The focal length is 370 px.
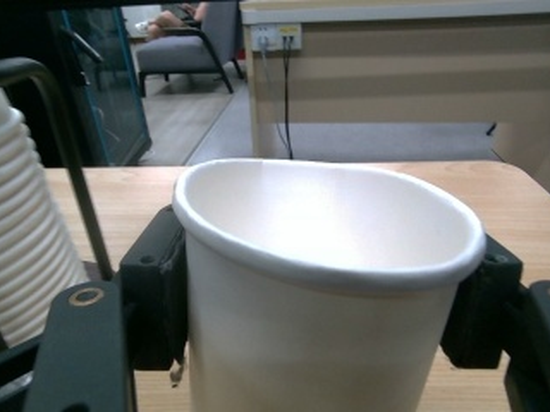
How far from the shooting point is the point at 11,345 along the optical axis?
0.450 ft

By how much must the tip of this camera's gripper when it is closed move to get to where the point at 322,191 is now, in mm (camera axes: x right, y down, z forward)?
(6, -11, 2)

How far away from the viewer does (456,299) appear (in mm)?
80

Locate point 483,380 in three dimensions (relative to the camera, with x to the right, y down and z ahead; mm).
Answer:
(87, 73, 156)

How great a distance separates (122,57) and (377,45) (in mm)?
1150

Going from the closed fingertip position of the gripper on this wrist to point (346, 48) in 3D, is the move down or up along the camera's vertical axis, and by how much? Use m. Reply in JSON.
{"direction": "up", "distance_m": 0.542}

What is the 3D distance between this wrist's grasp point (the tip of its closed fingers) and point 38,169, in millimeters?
109

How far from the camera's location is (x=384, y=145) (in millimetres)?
2036

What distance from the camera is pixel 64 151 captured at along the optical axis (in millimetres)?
156

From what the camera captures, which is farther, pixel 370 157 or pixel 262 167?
pixel 370 157

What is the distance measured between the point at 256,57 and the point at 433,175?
3.696 feet

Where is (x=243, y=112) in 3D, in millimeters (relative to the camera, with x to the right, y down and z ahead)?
(-222, -654, 2604)

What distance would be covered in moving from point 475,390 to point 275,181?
0.406ft

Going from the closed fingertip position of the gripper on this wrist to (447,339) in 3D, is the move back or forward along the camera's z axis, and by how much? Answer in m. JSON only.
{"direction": "back", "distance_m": 0.030}

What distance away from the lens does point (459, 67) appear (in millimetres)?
1270

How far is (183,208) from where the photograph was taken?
69mm

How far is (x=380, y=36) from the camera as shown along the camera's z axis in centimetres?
124.4

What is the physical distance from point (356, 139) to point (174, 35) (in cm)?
198.6

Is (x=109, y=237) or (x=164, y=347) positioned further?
(x=109, y=237)

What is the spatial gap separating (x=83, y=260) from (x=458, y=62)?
1370 mm

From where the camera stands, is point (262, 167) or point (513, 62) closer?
point (262, 167)

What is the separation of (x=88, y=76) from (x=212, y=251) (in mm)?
1613

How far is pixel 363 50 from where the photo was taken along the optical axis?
1.266m

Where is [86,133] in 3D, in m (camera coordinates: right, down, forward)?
(-0.694, -0.270, 1.368)

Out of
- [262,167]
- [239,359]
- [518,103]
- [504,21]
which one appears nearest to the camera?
[239,359]

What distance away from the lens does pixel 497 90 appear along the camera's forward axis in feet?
4.251

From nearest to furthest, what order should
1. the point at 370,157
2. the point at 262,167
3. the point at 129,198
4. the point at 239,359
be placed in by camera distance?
the point at 239,359 → the point at 262,167 → the point at 129,198 → the point at 370,157
